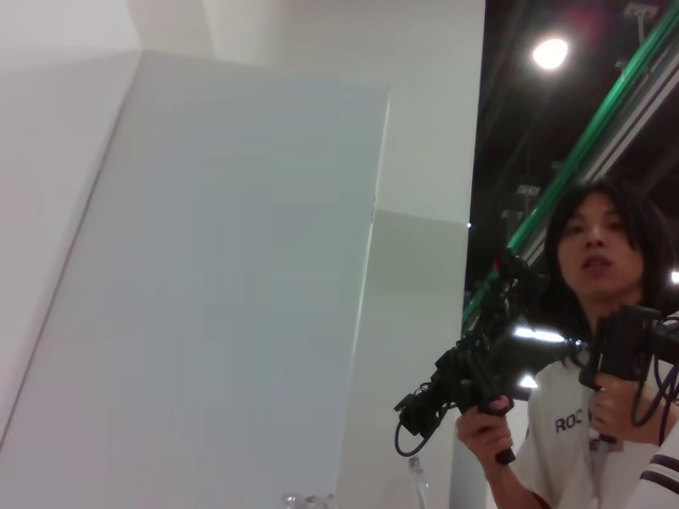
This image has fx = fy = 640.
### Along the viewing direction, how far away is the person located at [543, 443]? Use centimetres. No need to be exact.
118

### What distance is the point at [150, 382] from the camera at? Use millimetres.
775

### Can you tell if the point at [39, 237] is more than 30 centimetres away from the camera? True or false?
True.

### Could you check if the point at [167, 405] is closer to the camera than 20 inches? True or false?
False.

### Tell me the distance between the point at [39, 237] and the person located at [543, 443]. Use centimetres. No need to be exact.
91

